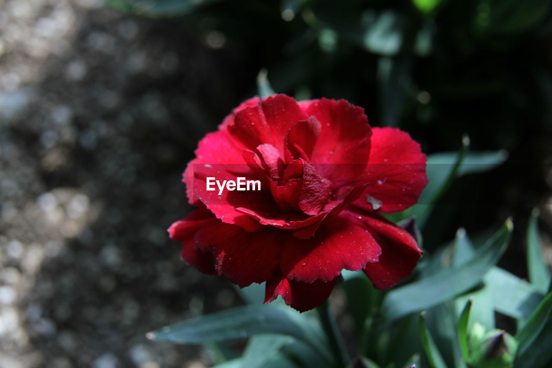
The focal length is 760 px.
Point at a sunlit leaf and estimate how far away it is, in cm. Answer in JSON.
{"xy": [244, 326], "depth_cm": 16.6}
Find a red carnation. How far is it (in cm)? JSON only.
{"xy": [301, 198], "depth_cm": 12.7}
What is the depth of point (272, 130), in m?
0.137
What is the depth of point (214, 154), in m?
0.138
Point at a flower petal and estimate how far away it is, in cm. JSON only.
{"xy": [328, 251], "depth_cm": 12.7}
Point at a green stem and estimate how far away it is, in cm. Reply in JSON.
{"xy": [333, 334], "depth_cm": 16.1}
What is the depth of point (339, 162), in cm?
13.7
